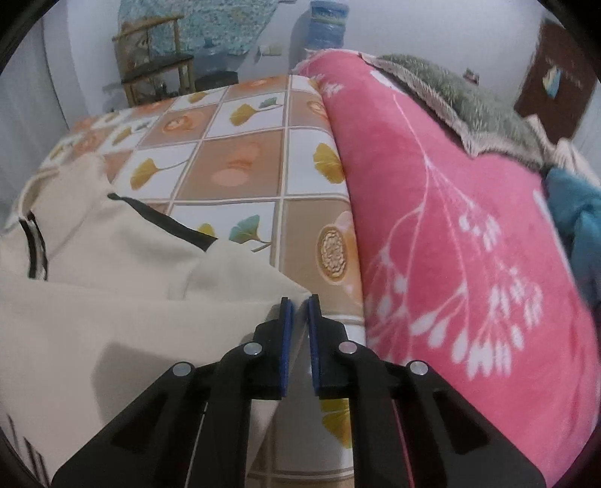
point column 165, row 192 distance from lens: 194mm
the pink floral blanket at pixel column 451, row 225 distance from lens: 147mm
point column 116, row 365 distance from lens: 90mm
